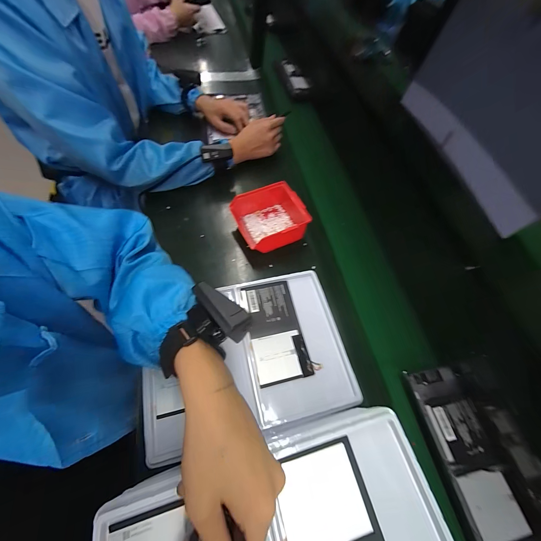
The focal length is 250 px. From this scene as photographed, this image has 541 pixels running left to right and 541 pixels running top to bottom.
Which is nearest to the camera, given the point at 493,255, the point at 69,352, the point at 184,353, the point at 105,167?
the point at 184,353

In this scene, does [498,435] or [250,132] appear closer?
[498,435]

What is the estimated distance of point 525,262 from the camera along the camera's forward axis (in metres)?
0.858

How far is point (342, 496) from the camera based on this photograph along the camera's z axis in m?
0.310

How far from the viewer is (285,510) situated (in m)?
0.268

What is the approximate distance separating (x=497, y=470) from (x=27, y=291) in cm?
61.5

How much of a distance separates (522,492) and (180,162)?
2.615ft

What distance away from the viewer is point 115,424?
302 mm

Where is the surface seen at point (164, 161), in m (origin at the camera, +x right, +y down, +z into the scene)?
(-0.221, -0.228, 0.523)

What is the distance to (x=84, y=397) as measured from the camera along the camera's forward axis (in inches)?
10.27

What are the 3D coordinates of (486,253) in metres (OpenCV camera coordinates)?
(0.787, -0.062, 0.913)

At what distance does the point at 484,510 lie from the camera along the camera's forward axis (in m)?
0.341

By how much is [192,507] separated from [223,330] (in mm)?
126

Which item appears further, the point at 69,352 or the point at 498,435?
the point at 498,435

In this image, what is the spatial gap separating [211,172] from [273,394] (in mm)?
502

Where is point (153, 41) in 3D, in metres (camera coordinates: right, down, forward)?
(-0.454, -0.886, 0.967)

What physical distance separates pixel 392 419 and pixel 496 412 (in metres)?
0.258

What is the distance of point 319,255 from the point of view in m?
0.576

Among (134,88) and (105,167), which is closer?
(105,167)

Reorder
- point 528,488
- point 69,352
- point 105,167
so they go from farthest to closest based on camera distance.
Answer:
point 105,167
point 528,488
point 69,352

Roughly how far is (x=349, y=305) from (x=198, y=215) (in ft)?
1.318

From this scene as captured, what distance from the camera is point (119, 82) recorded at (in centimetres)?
58.1

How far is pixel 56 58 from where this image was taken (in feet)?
1.265
